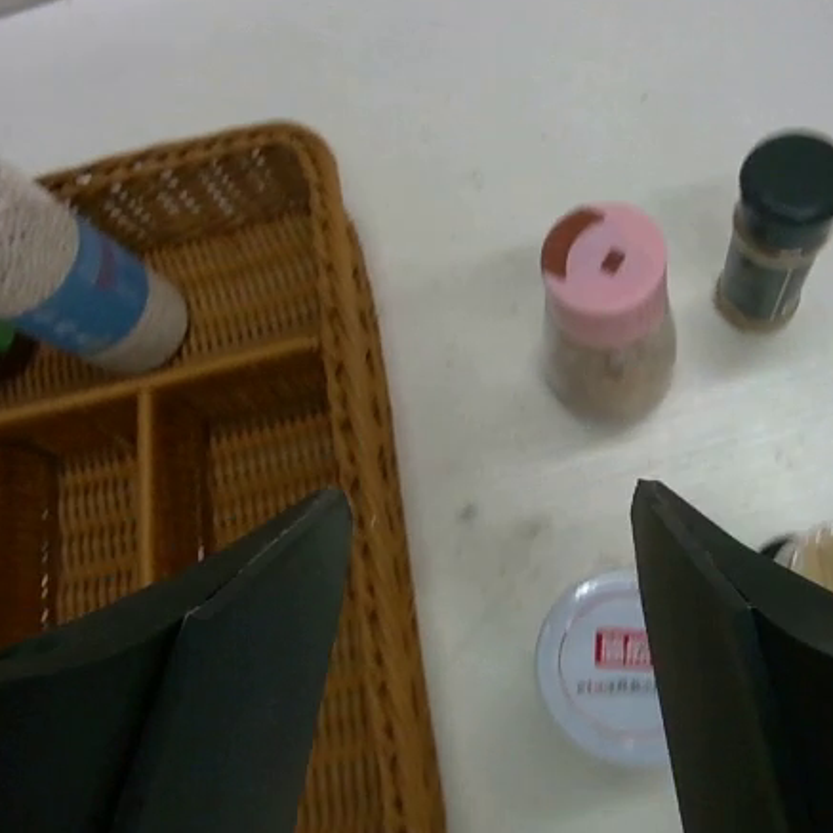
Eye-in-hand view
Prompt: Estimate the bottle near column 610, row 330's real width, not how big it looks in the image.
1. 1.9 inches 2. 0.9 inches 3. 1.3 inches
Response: 1

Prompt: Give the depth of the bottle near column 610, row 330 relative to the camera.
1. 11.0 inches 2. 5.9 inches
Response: 1

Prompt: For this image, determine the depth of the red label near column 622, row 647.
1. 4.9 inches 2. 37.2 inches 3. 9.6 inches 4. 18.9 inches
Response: 3

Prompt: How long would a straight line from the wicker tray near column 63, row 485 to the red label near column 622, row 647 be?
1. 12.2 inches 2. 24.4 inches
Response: 1

